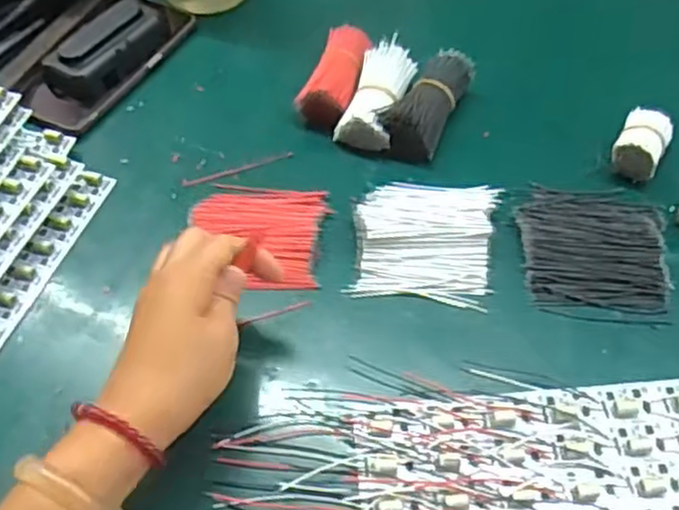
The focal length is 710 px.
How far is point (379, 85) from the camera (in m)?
0.532
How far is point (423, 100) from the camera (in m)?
0.526
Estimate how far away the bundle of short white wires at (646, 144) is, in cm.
51.0
